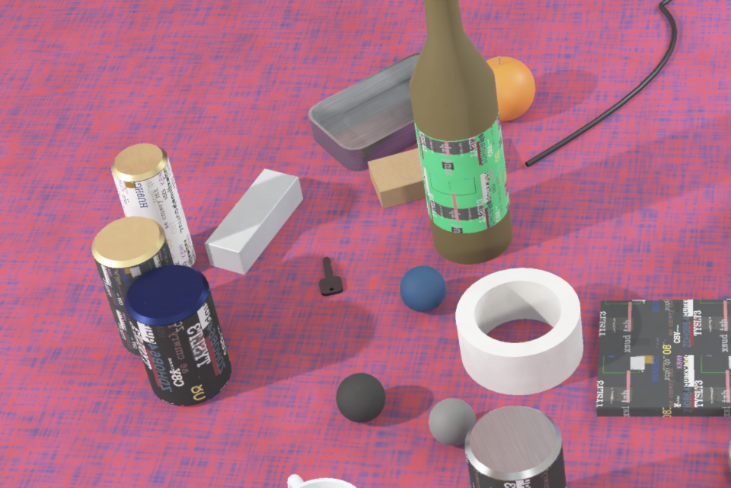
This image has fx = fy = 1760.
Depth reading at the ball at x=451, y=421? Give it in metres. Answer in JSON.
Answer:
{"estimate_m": 1.46}
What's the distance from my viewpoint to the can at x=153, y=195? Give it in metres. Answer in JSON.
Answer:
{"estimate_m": 1.61}
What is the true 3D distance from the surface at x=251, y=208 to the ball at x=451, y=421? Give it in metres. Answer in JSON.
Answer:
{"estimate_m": 0.35}
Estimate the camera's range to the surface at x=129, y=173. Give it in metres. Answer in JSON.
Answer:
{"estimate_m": 1.60}
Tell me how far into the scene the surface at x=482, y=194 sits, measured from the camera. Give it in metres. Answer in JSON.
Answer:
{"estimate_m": 1.59}
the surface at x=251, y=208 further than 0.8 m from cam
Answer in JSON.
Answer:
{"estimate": true}
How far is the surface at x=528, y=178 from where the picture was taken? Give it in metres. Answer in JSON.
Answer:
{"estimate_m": 1.72}
